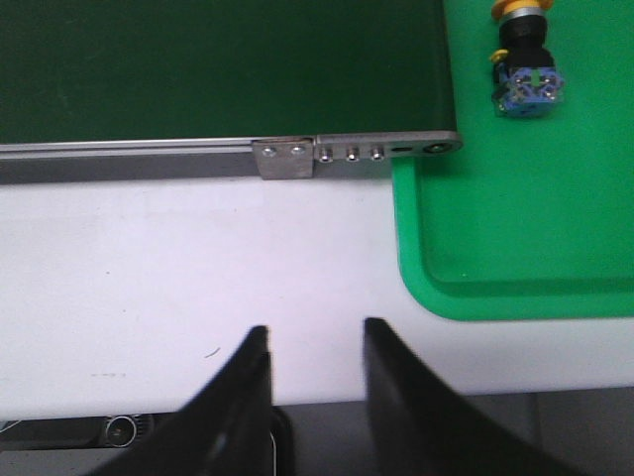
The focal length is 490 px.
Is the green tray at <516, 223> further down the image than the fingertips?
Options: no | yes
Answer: no
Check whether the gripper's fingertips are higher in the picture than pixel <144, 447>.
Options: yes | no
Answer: yes
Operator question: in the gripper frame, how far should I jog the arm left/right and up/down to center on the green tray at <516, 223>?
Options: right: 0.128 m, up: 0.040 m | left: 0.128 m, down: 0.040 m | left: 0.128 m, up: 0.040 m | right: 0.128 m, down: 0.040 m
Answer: right: 0.128 m, down: 0.040 m
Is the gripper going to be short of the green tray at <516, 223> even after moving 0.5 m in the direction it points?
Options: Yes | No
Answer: No
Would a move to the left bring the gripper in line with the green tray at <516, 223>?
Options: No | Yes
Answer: No
